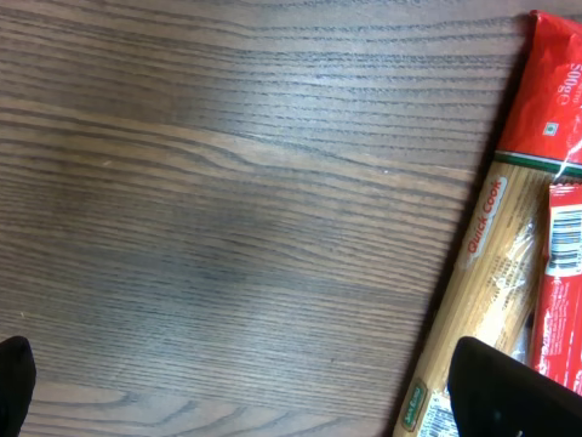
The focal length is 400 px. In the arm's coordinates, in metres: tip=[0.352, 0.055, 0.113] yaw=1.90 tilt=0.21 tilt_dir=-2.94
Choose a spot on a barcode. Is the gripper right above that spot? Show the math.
Barcode: at (569, 217)
Spot straight below the gripper: (227, 227)
Offset right in the picture ≈ 0.149 m
Offset up in the picture ≈ 0.017 m
Picture right, in the arm's axes = (cos(yaw), sin(yaw)) = (cos(1.90), sin(1.90)) = (-0.323, 0.946)
Picture up, in the arm's axes = (-sin(yaw), cos(yaw)) = (-0.946, -0.323)
Move = offset right · picture right + offset up · picture up = 0.149 · (-0.323, 0.946) + 0.017 · (-0.946, -0.323) = (-0.064, 0.135) m
Goal = tip + move = (0.352, 0.055) + (-0.064, 0.135) = (0.288, 0.190) m
Length of the move = √((-0.064)² + 0.135²) = 0.149 m
Lined up (within 0.02 m)? 0.149 ≥ 0.02, so no
